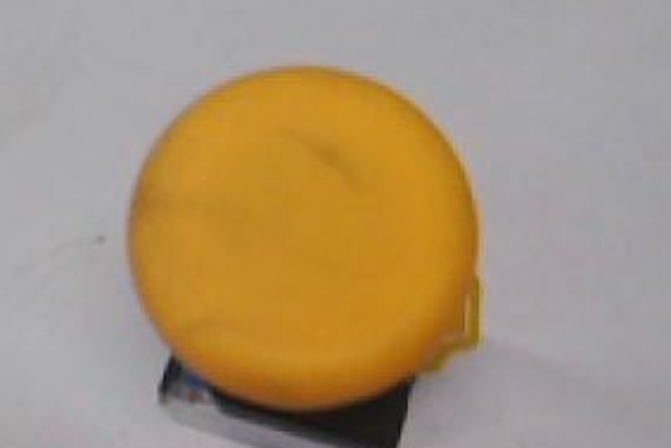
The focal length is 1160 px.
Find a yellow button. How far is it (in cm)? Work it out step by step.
Location: (302, 209)
Endpoints: (135, 279), (471, 195)
Size in pixels = √((471 − 135)² + (279 − 195)²) = 346 px
Real size ≈ 3.7 cm
Depth = focal length × real size ÷ size in pixels = 1160 × 3.7 ÷ 346 = 12.4 cm
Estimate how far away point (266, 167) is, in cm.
12.5
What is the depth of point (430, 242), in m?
0.12
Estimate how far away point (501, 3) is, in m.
0.22
